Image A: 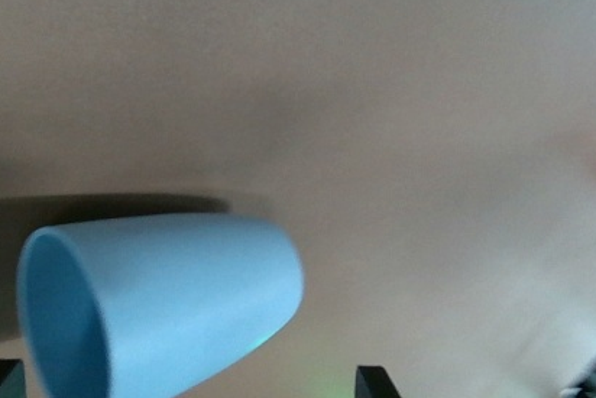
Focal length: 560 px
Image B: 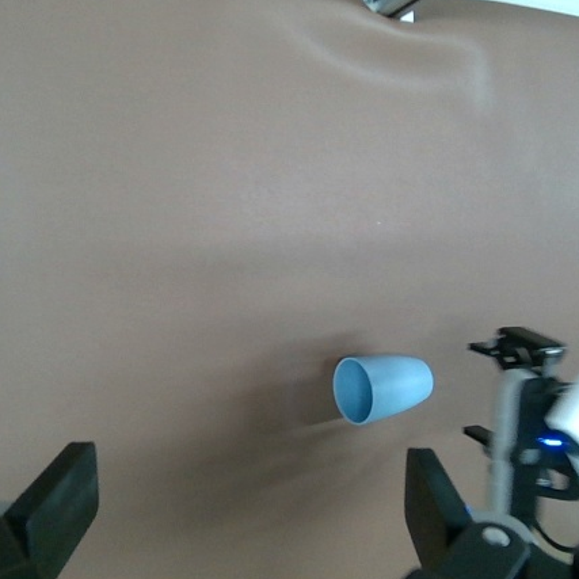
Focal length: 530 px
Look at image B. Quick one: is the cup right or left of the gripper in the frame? right
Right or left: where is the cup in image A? left
